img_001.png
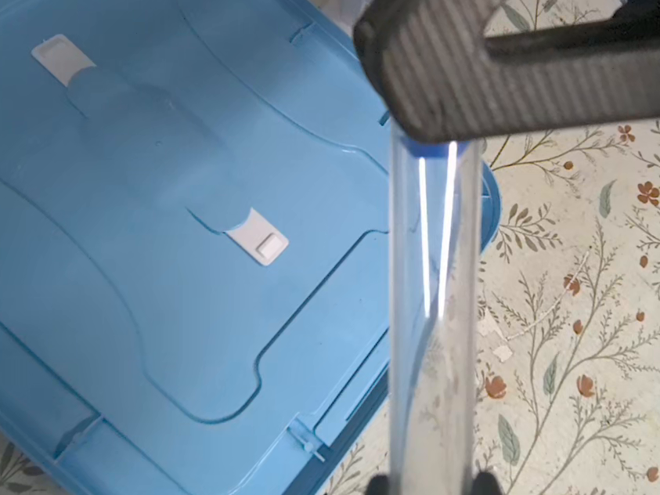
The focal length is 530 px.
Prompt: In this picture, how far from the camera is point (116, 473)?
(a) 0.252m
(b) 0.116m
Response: a

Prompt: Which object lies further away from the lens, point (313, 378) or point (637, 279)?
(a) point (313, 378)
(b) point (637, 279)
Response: b

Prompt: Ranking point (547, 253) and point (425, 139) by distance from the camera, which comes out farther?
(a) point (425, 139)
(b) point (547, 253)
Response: b

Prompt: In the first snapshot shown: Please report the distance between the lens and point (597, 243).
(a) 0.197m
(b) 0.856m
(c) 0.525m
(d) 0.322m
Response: d

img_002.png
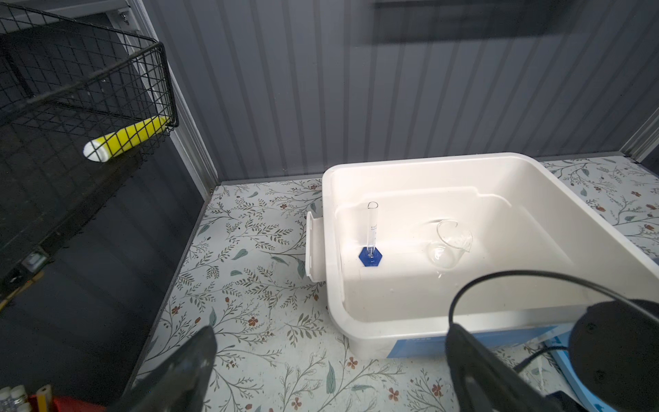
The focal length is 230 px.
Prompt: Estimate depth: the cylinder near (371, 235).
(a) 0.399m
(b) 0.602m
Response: a

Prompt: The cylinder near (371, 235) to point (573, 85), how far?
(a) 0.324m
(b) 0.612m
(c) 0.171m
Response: b

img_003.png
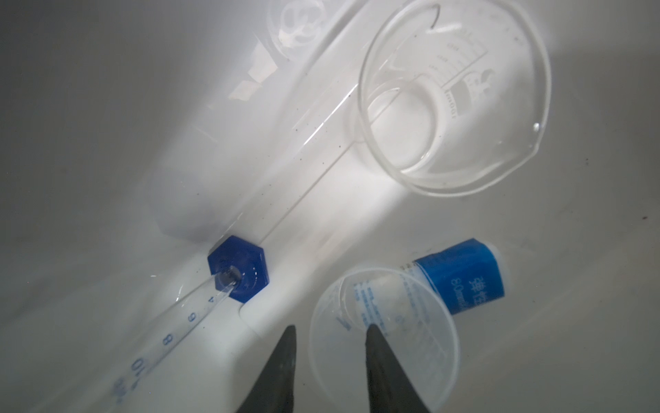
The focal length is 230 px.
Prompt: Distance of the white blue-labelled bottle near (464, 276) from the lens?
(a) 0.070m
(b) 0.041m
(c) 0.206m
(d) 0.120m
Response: d

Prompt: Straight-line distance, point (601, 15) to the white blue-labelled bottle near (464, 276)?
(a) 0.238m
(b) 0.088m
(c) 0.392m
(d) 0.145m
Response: d

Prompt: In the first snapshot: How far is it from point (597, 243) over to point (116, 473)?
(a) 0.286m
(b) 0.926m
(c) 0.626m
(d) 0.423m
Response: a

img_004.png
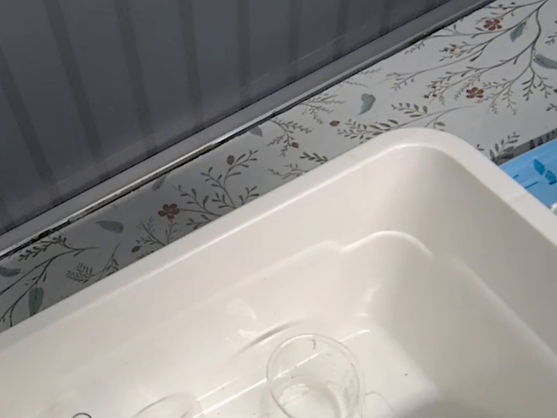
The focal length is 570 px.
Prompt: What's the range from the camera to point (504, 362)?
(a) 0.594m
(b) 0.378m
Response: b

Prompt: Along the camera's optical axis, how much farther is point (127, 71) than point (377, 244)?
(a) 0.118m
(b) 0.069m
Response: a

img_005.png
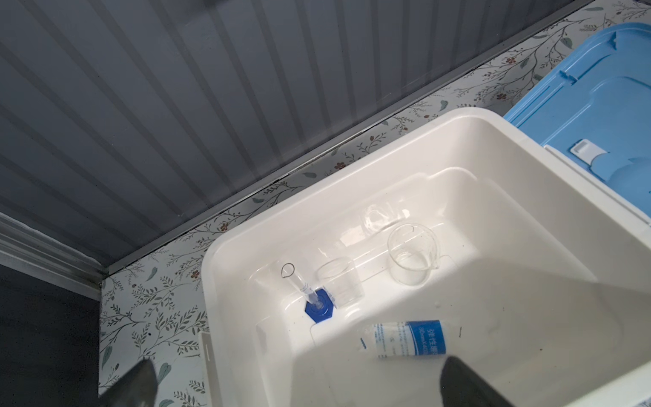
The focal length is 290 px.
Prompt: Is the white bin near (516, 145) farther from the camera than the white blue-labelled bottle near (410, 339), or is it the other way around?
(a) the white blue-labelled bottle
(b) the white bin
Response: a

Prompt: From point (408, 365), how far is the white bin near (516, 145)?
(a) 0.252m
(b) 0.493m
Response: a

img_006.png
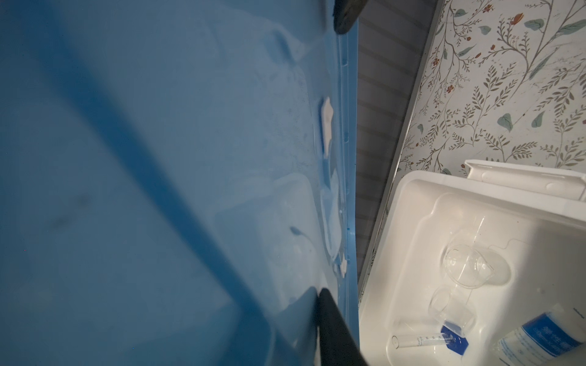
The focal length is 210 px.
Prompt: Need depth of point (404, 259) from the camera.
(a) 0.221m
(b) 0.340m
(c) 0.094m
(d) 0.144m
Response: b

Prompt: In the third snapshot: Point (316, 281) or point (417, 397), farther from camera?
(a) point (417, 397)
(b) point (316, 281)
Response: b

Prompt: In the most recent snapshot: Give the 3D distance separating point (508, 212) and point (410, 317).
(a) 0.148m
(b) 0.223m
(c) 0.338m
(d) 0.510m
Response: b

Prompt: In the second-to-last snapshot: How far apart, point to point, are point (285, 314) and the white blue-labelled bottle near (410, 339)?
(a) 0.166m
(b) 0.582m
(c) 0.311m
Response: a

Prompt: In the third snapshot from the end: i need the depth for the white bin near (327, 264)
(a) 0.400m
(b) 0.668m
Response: a

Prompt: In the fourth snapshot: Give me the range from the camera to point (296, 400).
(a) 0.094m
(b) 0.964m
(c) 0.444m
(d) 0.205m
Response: c

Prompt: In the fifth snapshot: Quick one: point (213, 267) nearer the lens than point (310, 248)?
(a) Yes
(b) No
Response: a

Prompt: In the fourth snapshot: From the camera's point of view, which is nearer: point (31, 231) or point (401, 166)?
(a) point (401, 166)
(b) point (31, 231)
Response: a

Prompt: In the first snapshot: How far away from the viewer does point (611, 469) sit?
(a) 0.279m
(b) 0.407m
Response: a

